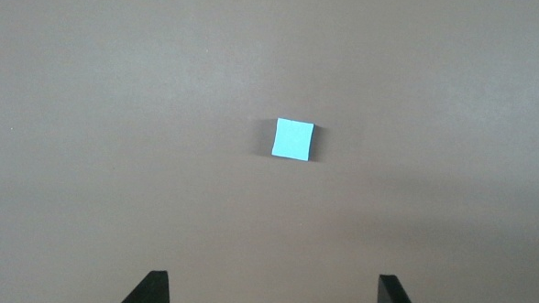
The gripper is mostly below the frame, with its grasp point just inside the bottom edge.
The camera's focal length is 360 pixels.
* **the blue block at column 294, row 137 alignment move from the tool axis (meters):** right 0.007, up 0.063
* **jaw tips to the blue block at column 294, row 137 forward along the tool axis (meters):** 0.420
